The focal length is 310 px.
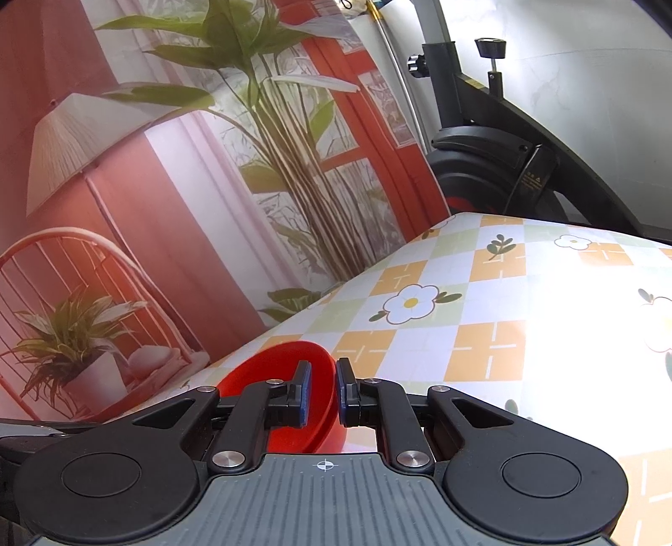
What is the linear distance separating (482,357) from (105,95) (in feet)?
1.82

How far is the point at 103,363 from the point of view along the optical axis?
0.44 metres

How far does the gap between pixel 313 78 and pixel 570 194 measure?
468mm

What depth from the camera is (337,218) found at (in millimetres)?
505

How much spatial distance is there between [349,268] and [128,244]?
14.31 inches

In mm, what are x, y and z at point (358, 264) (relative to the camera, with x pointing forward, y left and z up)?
(538, -62, 49)

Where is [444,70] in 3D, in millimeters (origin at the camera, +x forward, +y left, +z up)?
(441, -226, 412)

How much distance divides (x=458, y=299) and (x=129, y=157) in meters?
0.46

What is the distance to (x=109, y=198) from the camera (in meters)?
0.37

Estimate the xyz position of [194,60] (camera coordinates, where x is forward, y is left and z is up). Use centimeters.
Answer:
(35.0, 19.4, 35.4)

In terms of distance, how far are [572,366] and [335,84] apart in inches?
19.73

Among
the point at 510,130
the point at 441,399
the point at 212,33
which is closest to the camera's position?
the point at 441,399

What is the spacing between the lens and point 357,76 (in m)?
0.44

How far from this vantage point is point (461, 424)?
0.219 feet

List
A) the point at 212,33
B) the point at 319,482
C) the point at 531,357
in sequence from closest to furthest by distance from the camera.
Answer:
the point at 319,482 → the point at 531,357 → the point at 212,33

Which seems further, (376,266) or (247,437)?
(376,266)

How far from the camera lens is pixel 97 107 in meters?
0.31

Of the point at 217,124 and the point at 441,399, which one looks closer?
the point at 441,399

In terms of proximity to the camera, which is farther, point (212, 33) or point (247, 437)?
point (212, 33)

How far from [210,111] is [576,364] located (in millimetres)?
515

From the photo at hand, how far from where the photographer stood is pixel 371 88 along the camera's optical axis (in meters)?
0.45

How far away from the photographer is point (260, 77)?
392 millimetres

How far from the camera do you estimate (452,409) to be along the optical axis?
7.6cm
